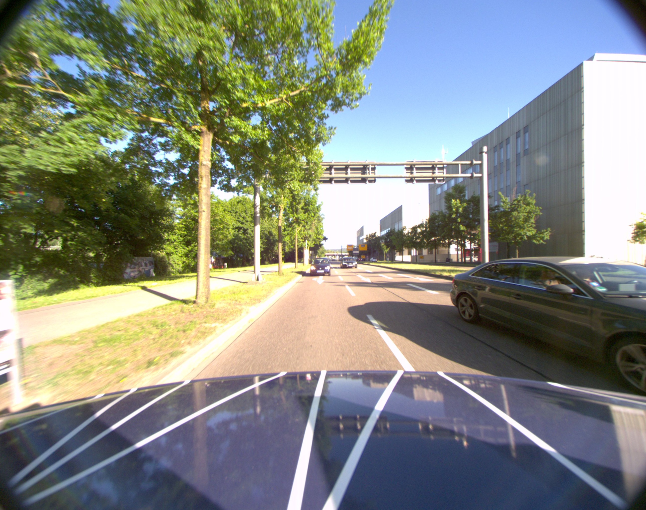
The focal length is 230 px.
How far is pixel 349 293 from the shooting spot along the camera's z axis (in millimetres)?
10045

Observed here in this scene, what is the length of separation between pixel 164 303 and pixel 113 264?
10.2 meters

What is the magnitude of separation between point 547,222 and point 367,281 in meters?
31.8

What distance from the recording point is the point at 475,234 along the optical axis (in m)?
33.2

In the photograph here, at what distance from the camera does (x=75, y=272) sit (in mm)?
12040

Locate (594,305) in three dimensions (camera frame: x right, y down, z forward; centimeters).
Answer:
(379, 67, 318)

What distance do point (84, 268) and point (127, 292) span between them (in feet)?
21.0

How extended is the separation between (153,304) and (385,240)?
76.1 metres

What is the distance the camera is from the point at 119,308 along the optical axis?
6.97 m

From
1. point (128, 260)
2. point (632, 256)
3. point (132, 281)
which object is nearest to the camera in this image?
point (128, 260)

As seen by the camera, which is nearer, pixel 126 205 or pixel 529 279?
pixel 529 279

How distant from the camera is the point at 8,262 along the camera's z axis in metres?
8.63

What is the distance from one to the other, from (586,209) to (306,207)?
31865mm

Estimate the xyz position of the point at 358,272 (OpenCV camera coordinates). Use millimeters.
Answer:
(3210, 1411, 21109)

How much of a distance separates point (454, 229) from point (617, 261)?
16688mm

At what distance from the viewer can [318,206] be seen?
26066 millimetres

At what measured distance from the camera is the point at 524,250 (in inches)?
1324

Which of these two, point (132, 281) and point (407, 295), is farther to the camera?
point (132, 281)

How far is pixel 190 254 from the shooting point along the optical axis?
23.0 meters

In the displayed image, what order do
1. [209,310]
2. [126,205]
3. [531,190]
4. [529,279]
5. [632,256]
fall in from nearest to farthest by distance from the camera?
[529,279] → [209,310] → [126,205] → [632,256] → [531,190]

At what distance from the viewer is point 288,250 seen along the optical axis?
6930cm

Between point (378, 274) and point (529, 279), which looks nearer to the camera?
point (529, 279)

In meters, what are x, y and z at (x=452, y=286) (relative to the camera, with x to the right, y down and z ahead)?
(2.99, 0.66, 5.28)
